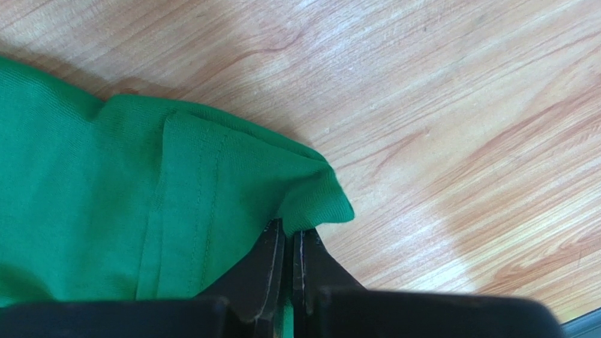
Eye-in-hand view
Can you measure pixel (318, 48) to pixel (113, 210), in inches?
4.2 inches.
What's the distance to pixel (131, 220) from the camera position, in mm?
162 millimeters.
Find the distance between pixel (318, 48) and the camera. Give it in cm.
14.4 centimeters.
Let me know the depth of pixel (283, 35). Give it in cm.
14.0 centimeters.
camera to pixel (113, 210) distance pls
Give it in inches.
6.2 inches.
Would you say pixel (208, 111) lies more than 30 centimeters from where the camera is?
No.
